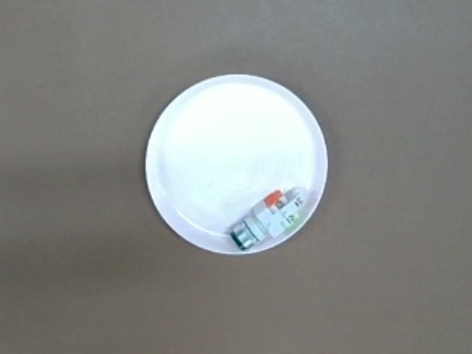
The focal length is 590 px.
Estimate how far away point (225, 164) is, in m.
0.61
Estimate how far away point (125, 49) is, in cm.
60.1
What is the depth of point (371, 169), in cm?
61.2
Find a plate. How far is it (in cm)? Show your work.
Position in the image: (236, 140)
Edge pixels: (146, 164), (327, 164)
Span in the image = 327 - 146 = 181 px
Physical span ≈ 18.5 cm
Distance from the camera = focal length × physical span / span in the image = 590 × 18.5 / 181 = 60.3 cm
